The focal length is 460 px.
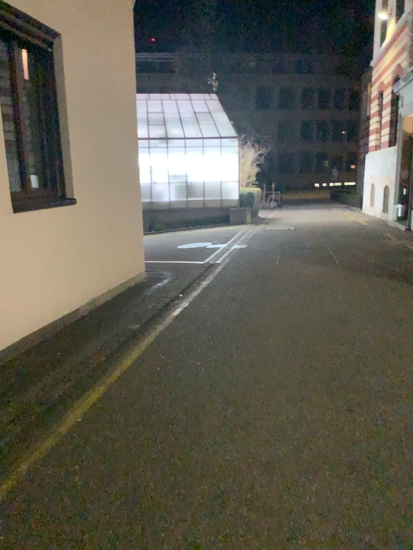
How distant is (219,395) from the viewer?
3.30 meters

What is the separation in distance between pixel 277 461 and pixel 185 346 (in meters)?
1.98

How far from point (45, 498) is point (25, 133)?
11.7ft

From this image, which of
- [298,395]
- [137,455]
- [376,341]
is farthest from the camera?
[376,341]

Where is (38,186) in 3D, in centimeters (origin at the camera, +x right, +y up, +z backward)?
(-174, 85, -475)

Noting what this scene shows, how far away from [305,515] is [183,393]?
145 centimetres

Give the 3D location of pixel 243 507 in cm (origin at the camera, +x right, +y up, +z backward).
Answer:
(18, -112, -214)

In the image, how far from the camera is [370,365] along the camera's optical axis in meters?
3.69

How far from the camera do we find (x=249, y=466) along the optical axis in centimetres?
244

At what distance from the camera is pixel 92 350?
4246mm

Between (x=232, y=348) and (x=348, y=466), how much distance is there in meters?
1.93

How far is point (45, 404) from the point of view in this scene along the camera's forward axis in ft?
10.7

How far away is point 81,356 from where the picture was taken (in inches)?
161

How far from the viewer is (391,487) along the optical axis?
224 cm

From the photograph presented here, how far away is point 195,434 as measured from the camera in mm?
2799

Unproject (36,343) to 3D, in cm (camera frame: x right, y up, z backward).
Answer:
(-159, -71, -431)

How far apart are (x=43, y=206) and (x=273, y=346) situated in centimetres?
264

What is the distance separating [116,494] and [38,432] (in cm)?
88

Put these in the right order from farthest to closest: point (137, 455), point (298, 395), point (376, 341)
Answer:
point (376, 341) > point (298, 395) > point (137, 455)

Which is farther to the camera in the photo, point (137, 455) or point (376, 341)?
point (376, 341)

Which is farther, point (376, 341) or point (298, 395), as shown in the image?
point (376, 341)

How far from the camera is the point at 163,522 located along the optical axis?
207cm
